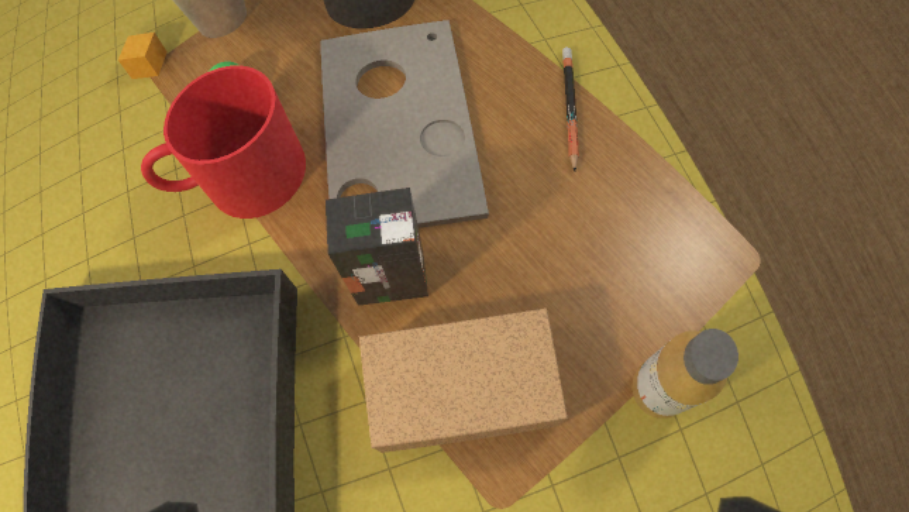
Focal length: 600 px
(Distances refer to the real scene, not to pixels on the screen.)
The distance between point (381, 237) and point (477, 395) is 5 inches.
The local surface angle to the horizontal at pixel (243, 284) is 89 deg.
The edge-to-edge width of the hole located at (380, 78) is 2 inches.
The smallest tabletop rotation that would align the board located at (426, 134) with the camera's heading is 4 deg.
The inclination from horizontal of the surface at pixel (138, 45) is 0 deg.
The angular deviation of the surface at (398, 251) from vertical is 0 deg.
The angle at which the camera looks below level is 67 deg.
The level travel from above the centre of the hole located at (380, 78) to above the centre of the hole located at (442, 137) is 3 inches.
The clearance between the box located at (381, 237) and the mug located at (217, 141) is 3 inches.
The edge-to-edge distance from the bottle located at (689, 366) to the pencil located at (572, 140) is 6 inches.
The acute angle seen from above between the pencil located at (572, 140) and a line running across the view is 87 deg.
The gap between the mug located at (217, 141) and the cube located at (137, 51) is 5 inches.
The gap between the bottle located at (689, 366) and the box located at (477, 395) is 2 inches.
